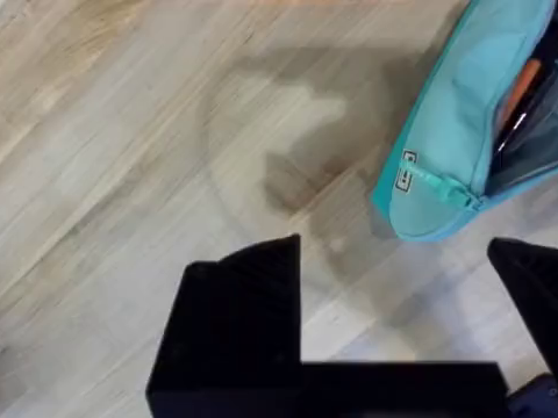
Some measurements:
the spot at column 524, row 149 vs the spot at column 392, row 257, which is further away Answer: The spot at column 392, row 257 is the farther one.
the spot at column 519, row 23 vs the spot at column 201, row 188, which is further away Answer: The spot at column 201, row 188 is the farther one.
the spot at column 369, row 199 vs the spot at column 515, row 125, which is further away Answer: The spot at column 369, row 199 is the farther one.
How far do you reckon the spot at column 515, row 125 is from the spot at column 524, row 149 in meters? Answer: 0.021 meters
